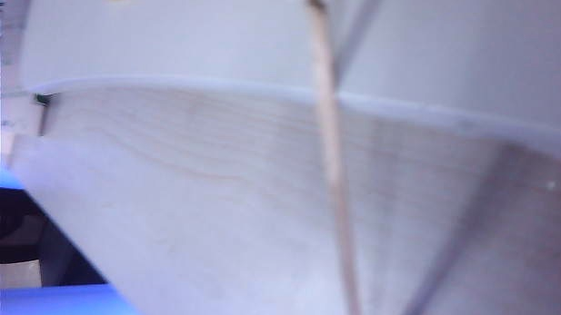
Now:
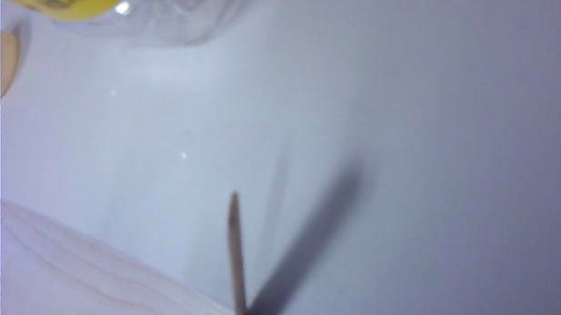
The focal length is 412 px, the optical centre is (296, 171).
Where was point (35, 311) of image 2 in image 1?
[137, 201]
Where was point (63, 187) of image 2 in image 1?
[181, 61]
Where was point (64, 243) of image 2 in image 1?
[161, 143]
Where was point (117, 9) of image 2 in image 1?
out of view
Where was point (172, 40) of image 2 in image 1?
out of view
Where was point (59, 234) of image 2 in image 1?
[156, 136]
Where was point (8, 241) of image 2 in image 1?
[110, 149]
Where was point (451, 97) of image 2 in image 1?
out of view
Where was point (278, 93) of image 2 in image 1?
out of view
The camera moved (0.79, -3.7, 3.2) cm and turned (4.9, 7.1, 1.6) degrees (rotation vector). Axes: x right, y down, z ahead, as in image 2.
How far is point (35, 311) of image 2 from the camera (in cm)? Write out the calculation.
In image 1: (137, 201)
Lens distortion: small
Without the rotation = (137, 201) rotated by (-4.9, -7.1, -1.6) degrees = (74, 245)
Disparity in y = 245 - 311 = -66 px
Pixels from centre = 245 - 171 = 74 px
Depth = (focal length · move down - pixels from centre · move ahead) / disparity = (412 · (-3.7) - 74 · 3.2) / (-66) = (-1524.4 - 236.8) / (-66) = -1761.2 / (-66) = 26.7 cm
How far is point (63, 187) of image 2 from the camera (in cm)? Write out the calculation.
In image 1: (181, 61)
Lens distortion: small
Without the rotation = (181, 61) rotated by (-4.9, -7.1, -1.6) degrees = (124, 98)
Disparity in y = 98 - 187 = -89 px
Pixels from centre = 98 - 171 = -73 px
Depth = (focal length · move down - pixels from centre · move ahead) / disparity = (412 · (-3.7) - (-73) · 3.2) / (-89) = (-1524.4 - (-233.6)) / (-89) = -1290.8 / (-89) = 14.5 cm
